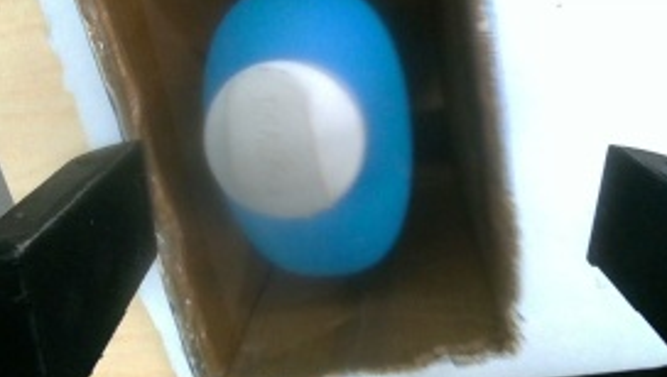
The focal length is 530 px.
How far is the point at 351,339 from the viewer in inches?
6.90

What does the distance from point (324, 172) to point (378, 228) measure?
0.138 ft

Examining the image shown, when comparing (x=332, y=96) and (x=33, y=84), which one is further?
(x=33, y=84)

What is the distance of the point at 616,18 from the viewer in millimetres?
266

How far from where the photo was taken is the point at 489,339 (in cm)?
15.3

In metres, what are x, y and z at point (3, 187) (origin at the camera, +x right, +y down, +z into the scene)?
(-0.688, -0.003, 1.088)

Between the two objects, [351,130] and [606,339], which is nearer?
[351,130]

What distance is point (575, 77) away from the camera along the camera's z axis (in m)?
0.28

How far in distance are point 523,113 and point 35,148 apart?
306 millimetres

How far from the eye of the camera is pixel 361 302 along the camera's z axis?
19.2cm

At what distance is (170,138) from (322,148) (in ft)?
0.25

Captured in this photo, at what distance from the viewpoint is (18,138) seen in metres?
0.35

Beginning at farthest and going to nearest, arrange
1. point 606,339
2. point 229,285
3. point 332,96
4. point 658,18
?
point 606,339, point 658,18, point 229,285, point 332,96

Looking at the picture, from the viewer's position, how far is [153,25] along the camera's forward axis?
0.16 meters

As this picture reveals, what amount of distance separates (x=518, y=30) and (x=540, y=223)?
0.357 ft

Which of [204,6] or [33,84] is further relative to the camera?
[33,84]

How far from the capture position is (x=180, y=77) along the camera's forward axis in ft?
0.57

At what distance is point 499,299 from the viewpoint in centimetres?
15.5

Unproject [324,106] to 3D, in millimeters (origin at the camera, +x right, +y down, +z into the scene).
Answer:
(-2, -16, 100)

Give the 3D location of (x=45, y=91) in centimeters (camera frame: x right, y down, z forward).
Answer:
(-18.5, -6.2, 33.2)

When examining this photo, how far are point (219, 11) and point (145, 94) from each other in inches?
3.48

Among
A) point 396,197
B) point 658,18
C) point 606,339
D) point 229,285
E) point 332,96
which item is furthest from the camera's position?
point 606,339
